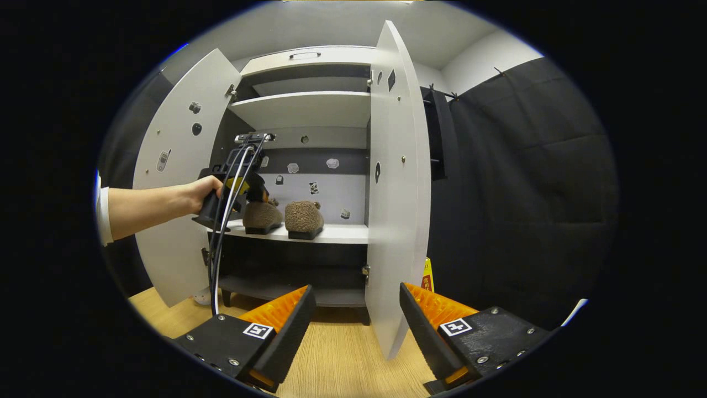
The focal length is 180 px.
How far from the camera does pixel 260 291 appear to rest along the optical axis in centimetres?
40.2

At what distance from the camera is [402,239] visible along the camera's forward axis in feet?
0.641

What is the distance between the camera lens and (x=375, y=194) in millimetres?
361

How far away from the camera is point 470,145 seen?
83.8cm

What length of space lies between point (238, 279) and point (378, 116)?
66.7 cm

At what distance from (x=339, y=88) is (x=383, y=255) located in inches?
28.28

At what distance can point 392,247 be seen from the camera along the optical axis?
231mm

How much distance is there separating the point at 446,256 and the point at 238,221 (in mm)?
1046

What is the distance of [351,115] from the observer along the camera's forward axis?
57.6 centimetres

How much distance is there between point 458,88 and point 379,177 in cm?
202.0

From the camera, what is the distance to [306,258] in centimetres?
68.6

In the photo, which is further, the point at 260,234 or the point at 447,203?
the point at 447,203

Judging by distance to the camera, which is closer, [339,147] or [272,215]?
[272,215]

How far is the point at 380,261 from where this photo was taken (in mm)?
290

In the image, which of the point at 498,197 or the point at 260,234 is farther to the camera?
the point at 498,197

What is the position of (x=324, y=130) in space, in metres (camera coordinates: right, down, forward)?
(-0.127, -0.358, 0.696)

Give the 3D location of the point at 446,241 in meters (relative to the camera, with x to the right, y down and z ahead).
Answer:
(0.521, 0.244, 0.883)

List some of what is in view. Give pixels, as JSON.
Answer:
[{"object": "cable", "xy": [219, 250]}]
